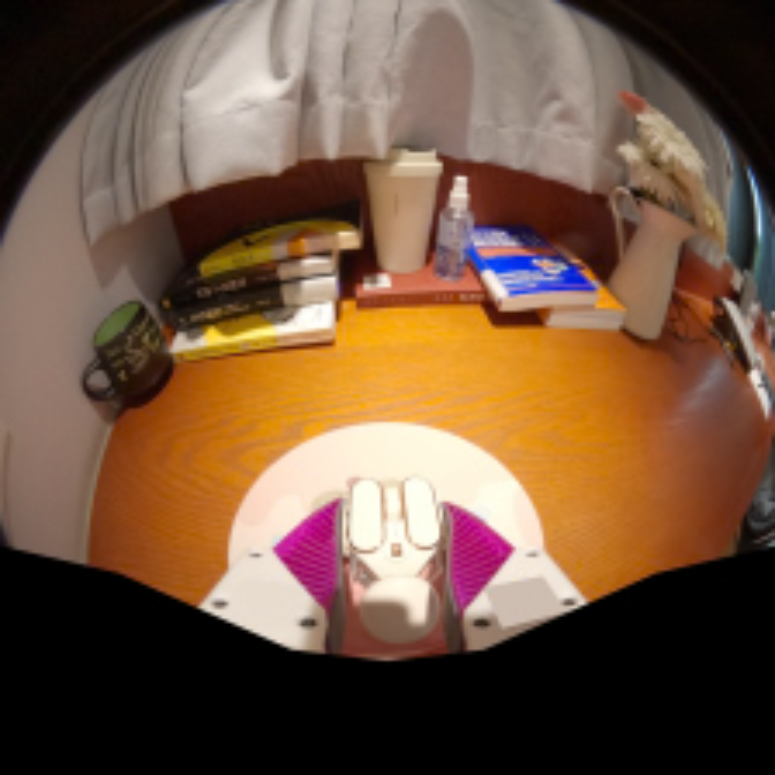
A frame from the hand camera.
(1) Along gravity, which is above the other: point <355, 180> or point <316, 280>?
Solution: point <355, 180>
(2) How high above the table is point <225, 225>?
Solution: 95mm
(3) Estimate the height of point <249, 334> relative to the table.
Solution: 22mm
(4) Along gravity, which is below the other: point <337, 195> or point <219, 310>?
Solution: point <219, 310>
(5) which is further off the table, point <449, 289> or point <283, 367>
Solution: point <449, 289>
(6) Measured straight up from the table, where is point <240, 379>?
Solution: 0mm
